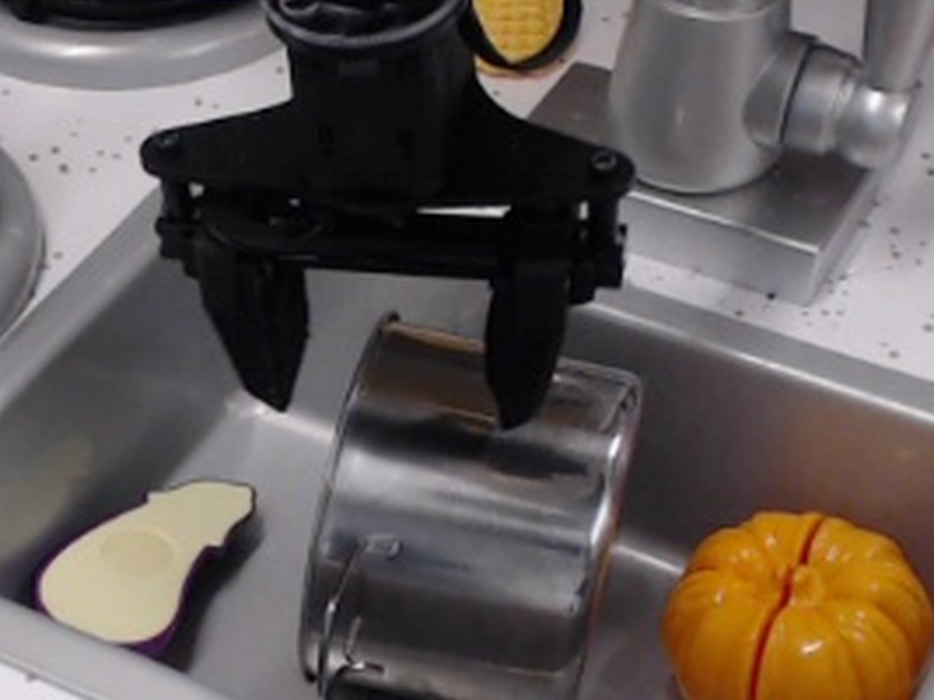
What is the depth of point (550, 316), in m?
0.443
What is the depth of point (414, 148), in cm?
42.0
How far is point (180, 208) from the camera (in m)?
0.458
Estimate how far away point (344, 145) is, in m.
0.423
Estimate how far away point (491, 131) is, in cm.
44.0
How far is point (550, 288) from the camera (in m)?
0.437
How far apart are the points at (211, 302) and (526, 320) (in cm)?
6.9
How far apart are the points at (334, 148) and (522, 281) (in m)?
0.048
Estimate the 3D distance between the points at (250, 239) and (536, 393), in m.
0.071
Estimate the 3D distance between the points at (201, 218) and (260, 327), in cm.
2.8
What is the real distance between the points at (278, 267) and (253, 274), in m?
0.025
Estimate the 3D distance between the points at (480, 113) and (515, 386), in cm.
6.0
